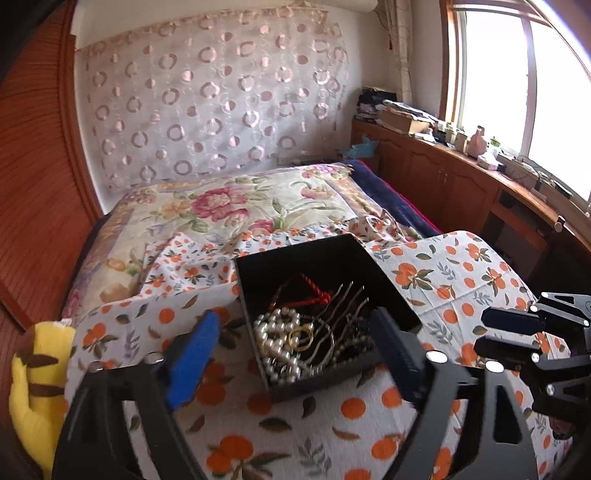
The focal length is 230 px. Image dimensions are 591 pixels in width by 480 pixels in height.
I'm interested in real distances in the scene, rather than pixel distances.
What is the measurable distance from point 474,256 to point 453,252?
0.049m

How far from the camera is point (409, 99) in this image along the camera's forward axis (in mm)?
1500

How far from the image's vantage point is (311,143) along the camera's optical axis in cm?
190.6

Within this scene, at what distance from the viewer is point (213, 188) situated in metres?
1.089

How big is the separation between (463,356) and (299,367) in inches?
7.04

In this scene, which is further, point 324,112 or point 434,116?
point 324,112

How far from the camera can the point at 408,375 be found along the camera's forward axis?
6.6 cm

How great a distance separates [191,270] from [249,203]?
440mm

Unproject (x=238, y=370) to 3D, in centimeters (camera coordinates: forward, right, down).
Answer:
(18.1, -5.1, 10.8)

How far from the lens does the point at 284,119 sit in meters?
1.724

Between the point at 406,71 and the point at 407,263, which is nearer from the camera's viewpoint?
the point at 407,263

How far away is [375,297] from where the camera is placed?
206mm

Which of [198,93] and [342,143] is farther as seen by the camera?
[342,143]

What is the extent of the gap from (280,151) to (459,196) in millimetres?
1506

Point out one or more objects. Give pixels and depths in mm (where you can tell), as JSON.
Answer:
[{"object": "pearl necklace", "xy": [275, 343]}, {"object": "orange-print cloth", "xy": [332, 417], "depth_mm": 148}, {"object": "yellow plush toy", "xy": [33, 384]}, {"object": "black open box", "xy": [383, 290], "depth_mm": 195}, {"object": "red cord", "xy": [314, 292]}, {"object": "floral quilt", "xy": [229, 211], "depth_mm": 924}]

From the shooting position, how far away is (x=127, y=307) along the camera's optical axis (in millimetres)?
223

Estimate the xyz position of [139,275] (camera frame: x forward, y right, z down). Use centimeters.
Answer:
(60.7, -50.4, 7.8)

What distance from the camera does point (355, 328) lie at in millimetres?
202
